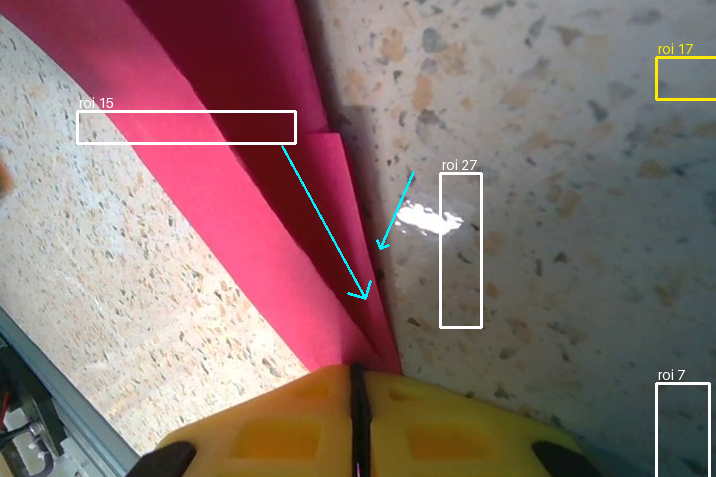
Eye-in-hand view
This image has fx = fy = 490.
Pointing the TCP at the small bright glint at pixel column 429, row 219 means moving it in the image up.
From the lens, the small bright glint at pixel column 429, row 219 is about 3 in away.
